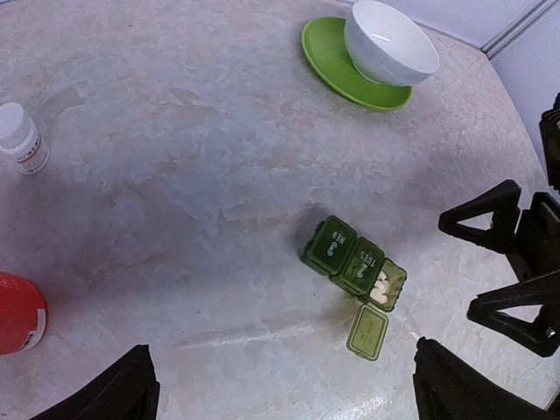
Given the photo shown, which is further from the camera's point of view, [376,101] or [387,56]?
[376,101]

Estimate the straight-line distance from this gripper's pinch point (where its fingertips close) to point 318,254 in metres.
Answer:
0.13

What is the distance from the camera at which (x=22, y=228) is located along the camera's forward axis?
0.18 meters

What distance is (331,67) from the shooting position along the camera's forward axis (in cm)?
31.9

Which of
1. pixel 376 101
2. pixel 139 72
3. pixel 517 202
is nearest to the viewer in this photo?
pixel 517 202

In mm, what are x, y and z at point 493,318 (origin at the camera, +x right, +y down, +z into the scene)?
(125, 63, 144)

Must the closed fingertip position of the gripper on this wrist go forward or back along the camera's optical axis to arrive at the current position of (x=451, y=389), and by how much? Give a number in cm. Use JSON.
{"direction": "back", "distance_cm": 2.7}

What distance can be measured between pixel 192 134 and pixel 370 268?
0.18 meters

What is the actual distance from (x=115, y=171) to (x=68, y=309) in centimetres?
11.0

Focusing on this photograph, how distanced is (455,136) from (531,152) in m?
0.28

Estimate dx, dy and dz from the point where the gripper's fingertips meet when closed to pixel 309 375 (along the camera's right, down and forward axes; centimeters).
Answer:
(2.1, 7.6, 12.0)

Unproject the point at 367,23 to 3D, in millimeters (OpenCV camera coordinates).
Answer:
(103, -222, 310)

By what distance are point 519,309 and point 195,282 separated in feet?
1.36

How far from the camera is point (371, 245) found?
238 mm

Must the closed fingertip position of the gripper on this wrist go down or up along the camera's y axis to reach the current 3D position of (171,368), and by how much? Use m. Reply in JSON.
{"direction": "down", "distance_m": 0.059}

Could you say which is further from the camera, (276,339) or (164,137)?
(164,137)

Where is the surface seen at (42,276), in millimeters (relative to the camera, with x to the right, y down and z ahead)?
(-172, 47, 173)

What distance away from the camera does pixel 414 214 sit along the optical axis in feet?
0.98

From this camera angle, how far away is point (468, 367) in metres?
0.07

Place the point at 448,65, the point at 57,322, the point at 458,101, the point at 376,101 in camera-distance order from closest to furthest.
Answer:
the point at 57,322, the point at 376,101, the point at 458,101, the point at 448,65

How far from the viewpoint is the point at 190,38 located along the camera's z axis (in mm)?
279

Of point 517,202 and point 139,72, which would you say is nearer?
point 517,202

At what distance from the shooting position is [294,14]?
0.34m

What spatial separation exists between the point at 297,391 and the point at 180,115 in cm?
24.5

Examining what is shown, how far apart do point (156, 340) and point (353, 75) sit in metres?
0.33

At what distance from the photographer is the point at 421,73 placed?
276mm

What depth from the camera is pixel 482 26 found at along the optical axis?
0.51 m
